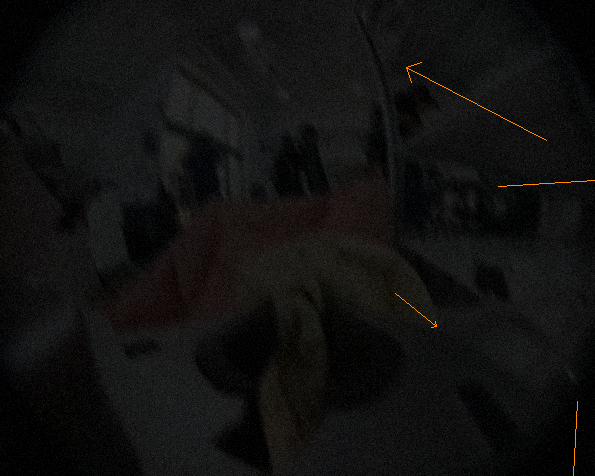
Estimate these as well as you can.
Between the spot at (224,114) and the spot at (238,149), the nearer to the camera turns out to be the spot at (224,114).
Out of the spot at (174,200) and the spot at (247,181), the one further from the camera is the spot at (247,181).
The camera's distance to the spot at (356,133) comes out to five hundred four centimetres.
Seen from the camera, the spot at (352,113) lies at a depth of four hundred seventy-four centimetres.
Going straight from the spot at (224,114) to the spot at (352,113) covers five hundred twenty-five centimetres.
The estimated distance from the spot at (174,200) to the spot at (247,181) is three hundred forty-five centimetres.
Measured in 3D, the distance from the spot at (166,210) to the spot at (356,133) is seven hundred four centimetres.
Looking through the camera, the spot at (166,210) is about two hundred six centimetres away.
